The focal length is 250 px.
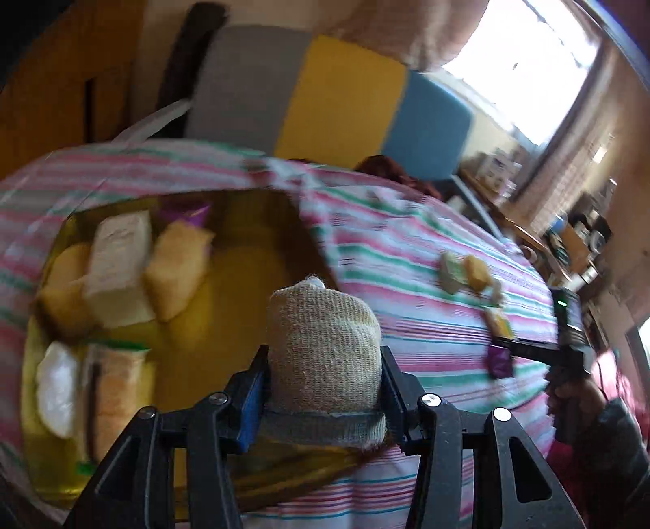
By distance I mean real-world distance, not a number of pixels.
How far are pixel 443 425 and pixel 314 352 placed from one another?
0.058 meters

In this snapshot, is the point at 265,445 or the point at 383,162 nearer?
the point at 265,445

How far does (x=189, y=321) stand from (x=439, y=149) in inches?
41.82

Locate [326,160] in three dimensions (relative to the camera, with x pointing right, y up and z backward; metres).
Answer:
(0.012, 0.466, -0.857)

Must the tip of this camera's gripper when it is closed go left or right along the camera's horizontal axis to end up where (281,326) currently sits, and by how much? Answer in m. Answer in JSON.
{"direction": "left", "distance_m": 0.018}

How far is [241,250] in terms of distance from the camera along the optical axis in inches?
10.54

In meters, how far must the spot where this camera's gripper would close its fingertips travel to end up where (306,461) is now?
0.105

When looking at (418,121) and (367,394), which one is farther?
(418,121)

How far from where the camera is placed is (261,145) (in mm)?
793

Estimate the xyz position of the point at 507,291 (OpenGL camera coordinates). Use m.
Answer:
(0.427, -0.016, -0.463)

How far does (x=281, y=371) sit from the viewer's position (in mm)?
100

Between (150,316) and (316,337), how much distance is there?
0.163 meters

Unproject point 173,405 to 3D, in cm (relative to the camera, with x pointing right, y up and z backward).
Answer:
(-11.5, -9.3, -15.1)

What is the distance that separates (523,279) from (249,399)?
2.542ft

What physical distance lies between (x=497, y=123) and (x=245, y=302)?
1.623 metres

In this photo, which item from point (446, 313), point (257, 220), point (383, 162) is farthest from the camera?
point (383, 162)

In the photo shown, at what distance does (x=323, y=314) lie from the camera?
0.355 feet

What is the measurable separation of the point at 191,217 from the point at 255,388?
0.202m

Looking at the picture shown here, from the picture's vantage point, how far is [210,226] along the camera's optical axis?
268 mm

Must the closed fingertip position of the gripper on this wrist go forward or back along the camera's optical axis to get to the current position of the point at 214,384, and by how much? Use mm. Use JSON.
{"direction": "forward", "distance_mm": 44}

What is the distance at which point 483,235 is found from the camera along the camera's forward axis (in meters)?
0.581

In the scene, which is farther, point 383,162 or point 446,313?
point 383,162

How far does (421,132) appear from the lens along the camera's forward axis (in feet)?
2.611

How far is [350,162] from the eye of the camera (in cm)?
86.9

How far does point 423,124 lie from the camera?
0.776 meters

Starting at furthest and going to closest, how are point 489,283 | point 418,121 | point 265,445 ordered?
1. point 418,121
2. point 489,283
3. point 265,445

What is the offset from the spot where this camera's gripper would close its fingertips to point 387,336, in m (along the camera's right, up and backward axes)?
(0.069, -0.021, -0.128)
